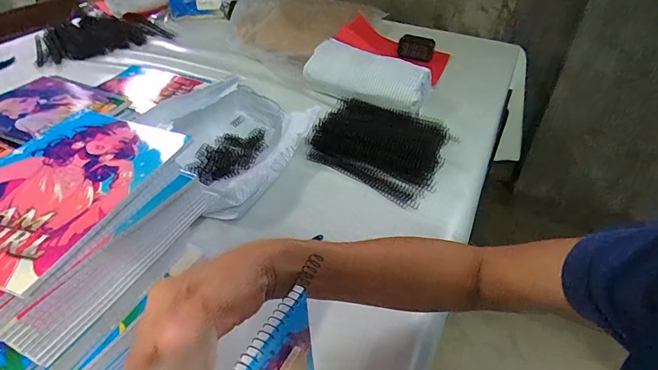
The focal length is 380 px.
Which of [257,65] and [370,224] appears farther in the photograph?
[257,65]

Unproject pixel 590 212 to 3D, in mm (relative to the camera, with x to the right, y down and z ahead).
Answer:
(970, 103, 1428)

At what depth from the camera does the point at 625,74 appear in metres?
1.11

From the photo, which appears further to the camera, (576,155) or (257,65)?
(576,155)

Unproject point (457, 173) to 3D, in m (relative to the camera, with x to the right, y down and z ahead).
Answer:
(0.215, -0.019, 0.641)

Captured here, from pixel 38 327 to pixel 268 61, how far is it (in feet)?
2.58

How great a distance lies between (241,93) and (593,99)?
1077 millimetres

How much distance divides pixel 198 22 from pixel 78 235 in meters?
1.05

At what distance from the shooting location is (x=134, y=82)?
2.579ft

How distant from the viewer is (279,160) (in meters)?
0.61

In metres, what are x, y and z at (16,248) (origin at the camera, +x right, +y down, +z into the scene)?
(-0.234, 0.047, 0.288)

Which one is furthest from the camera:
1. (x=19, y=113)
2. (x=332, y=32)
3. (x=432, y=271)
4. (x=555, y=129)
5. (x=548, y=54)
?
(x=555, y=129)

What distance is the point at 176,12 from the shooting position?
121.7 centimetres

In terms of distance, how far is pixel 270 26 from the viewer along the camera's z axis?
0.95 metres

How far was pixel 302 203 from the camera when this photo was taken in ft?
2.00

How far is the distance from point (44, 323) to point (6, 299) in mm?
39

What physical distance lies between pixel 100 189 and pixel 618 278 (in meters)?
0.41

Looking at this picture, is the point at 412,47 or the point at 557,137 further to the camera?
the point at 557,137

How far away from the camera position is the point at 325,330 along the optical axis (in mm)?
432

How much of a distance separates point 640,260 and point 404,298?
0.18 m

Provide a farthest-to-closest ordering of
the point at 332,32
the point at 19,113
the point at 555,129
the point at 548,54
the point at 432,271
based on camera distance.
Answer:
the point at 555,129 > the point at 548,54 > the point at 332,32 > the point at 19,113 > the point at 432,271

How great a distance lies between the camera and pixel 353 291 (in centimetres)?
34.7

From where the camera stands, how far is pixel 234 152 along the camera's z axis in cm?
68.2
